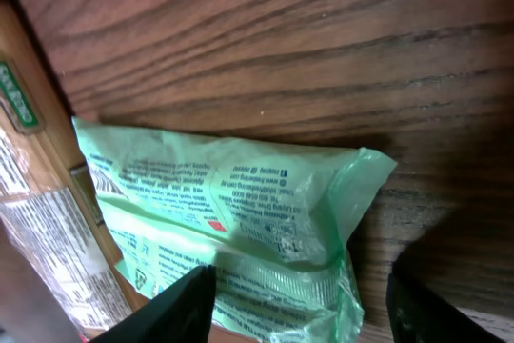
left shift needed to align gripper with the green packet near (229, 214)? yes
